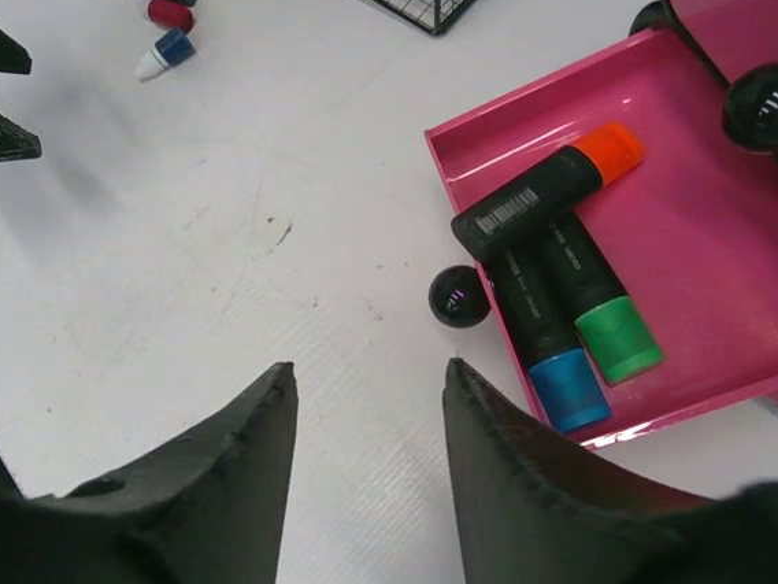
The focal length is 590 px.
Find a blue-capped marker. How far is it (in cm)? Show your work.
Location: (174, 50)
Endpoints: (134, 72), (188, 38)
Size in pixels = √((188 − 134)² + (72 − 38)²) = 64 px
Actual size ≈ 5.1 cm
Depth = focal length × actual size ÷ size in pixels = 590 × 5.1 ÷ 64 = 47.0 cm
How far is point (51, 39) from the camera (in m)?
0.512
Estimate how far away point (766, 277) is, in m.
0.255
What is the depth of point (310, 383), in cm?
35.8
